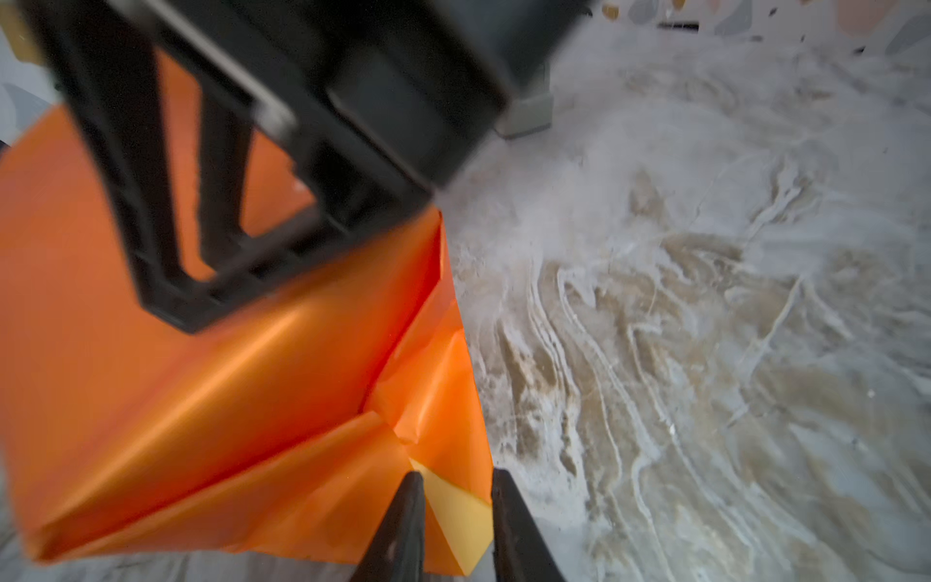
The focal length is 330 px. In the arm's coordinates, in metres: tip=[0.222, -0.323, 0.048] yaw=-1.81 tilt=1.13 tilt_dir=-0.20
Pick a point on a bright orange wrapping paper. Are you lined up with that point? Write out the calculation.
Bright orange wrapping paper: at (247, 435)
Going straight down, the gripper lands at: (468, 511)
Offset right in the picture ≈ -0.063 m
Offset up in the picture ≈ 0.012 m
Picture right, in the arm's axes = (cos(yaw), sin(yaw)) = (cos(-1.81), sin(-1.81)) = (-0.237, -0.972)
Picture up, in the arm's axes = (-sin(yaw), cos(yaw)) = (0.972, -0.237)
Move = offset right × picture right + offset up × picture up = -0.063 × (-0.237, -0.972) + 0.012 × (0.972, -0.237) = (0.027, 0.058) m
Target = tip + move = (0.222, -0.323) + (0.027, 0.058) = (0.249, -0.265) m
Distance to move = √(0.027² + 0.058²) = 0.064 m
Lined up (within 0.02 m)? 0.064 ≥ 0.02, so no
